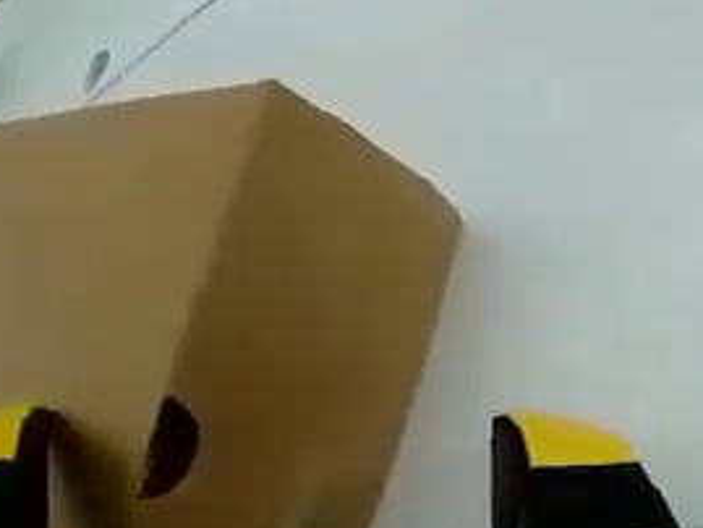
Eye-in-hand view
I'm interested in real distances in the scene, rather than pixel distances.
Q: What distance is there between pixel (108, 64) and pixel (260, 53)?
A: 19.4 centimeters
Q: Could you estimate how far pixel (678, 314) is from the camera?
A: 13.2 centimeters
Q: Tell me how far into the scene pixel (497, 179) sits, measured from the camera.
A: 17.3 centimeters
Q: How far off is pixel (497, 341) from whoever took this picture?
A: 16.1 centimeters
